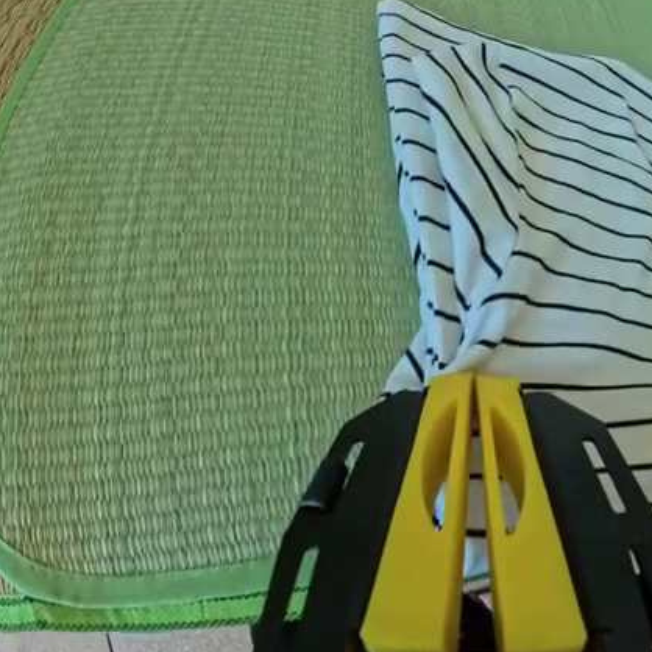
I need to know: is the spot at column 92, row 247 nearer the camera than the spot at column 195, row 540 is?
no
If I'm looking through this camera, how far away is the spot at column 253, row 186?
24.8 cm
How distant is the spot at column 92, row 247 from the spot at column 148, row 403?
8.7 cm
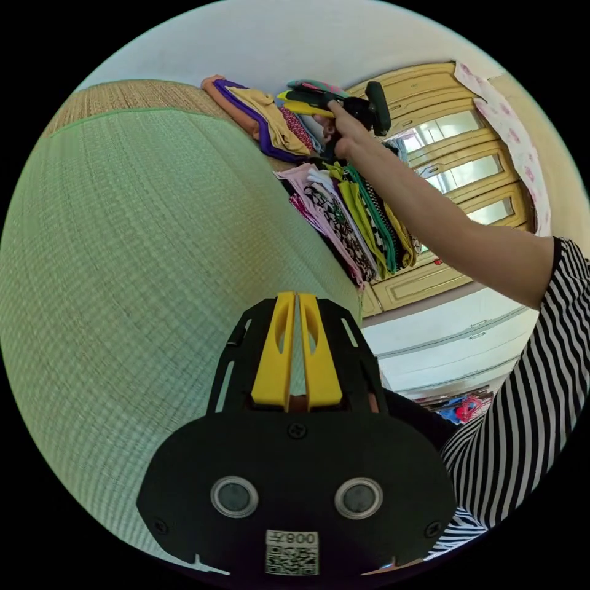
If I'm looking through this camera, how far away is the spot at column 258, row 426?
4.8 cm
How distant is the spot at column 333, row 428 from the spot at column 248, row 421?
2.9 cm
